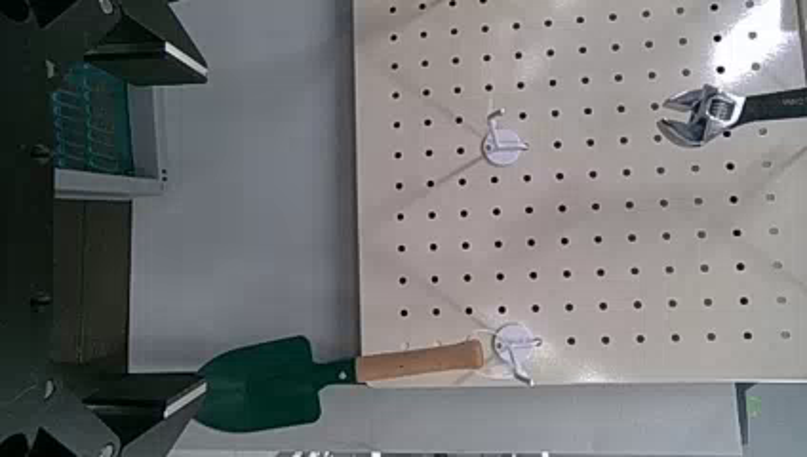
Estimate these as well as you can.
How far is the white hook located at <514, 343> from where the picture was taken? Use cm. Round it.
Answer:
Approximately 36 cm.
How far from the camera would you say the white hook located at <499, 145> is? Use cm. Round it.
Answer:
The camera is 37 cm from the white hook located at <499, 145>.
